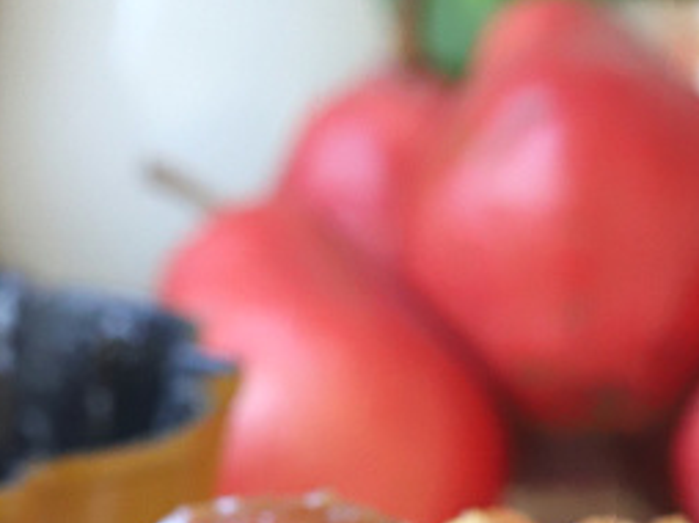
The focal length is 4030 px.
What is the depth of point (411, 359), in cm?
97.3
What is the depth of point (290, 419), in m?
0.970
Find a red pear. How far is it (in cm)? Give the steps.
Pixel: (334, 372)
Endpoints: (194, 238), (477, 505)
Apparent size = sqrt((477 - 194)**2 + (505 - 238)**2) = 389 px
True size ~ 9.4 cm
Depth = focal length * true size / apparent size = 4030 * 9.4 / 389 = 97.4 cm
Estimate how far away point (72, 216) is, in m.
1.180
